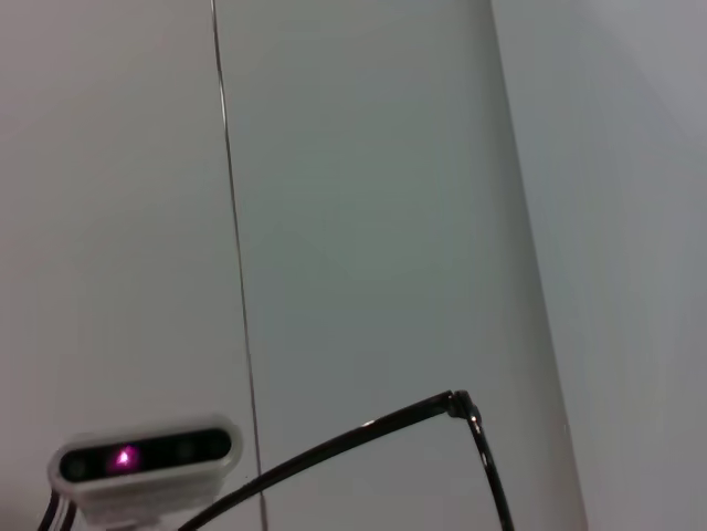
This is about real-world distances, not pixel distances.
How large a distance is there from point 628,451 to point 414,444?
24.3 centimetres

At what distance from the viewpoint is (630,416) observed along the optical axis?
2.481 ft

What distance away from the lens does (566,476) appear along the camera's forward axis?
34.02 inches

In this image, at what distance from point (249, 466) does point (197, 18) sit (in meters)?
0.526

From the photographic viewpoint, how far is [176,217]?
2.552ft

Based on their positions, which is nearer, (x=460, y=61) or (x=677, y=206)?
(x=677, y=206)

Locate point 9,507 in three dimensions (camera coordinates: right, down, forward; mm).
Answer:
(-360, 246, 691)

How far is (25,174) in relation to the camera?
0.740 meters

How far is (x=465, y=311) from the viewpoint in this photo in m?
0.859

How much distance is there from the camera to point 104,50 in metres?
0.777

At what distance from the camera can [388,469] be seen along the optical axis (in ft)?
2.636

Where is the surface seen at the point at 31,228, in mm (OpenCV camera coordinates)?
(-359, -42, 735)

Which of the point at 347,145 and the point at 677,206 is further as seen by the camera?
the point at 347,145

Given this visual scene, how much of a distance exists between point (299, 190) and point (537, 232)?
1.040 ft

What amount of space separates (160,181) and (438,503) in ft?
1.655

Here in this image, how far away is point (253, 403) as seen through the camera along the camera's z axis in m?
0.774

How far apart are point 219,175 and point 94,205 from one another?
142 millimetres

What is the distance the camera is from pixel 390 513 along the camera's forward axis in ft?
2.612

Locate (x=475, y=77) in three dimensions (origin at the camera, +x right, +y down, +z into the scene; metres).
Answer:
(0.152, -0.251, 0.891)

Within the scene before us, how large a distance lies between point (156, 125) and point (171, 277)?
17.7 centimetres
